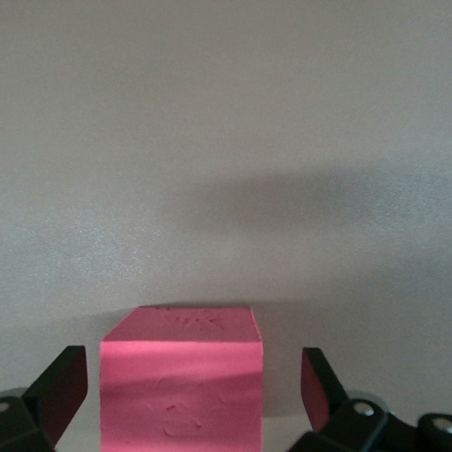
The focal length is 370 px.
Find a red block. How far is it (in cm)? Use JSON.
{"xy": [181, 386], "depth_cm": 13.5}
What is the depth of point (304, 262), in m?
0.19
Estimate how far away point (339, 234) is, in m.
0.19
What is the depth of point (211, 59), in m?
0.19
